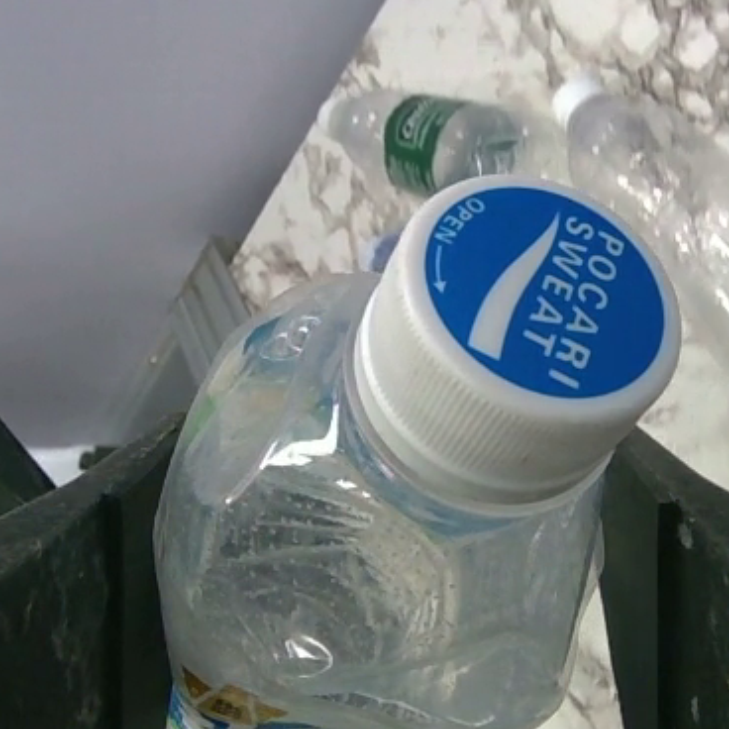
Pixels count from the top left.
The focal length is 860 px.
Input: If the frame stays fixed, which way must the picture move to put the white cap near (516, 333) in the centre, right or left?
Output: left
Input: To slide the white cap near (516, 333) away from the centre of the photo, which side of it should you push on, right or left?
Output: left
